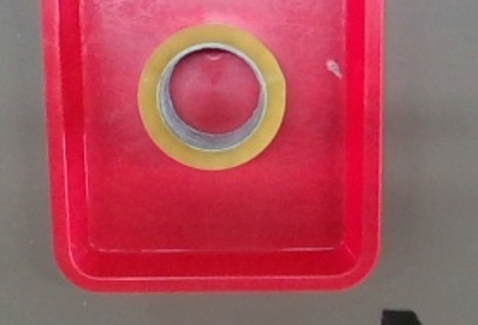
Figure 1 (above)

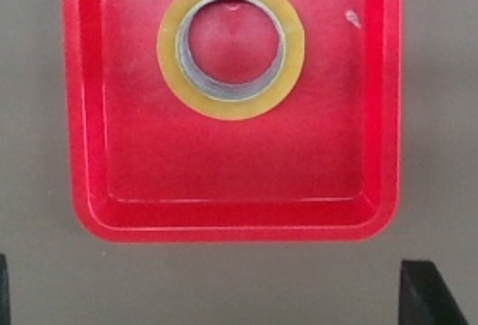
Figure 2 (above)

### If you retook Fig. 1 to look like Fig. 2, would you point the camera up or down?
down

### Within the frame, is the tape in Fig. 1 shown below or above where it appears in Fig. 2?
below

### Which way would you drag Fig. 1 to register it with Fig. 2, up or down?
up

